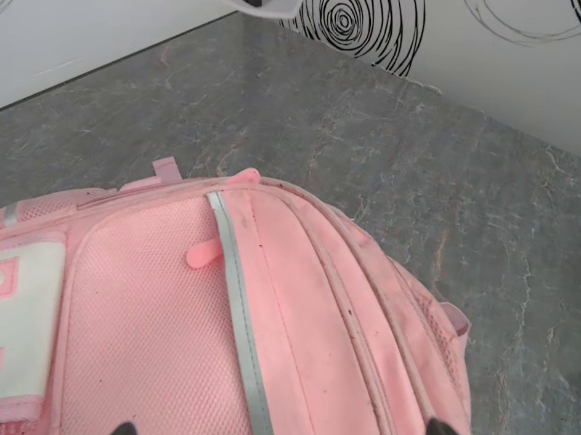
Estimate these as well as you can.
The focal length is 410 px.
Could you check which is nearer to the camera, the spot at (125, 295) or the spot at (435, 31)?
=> It's the spot at (125, 295).
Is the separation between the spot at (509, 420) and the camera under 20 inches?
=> yes
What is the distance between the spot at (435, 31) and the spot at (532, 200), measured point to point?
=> Just about 12.0 inches.
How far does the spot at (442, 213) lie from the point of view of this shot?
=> 18.2 inches or so.
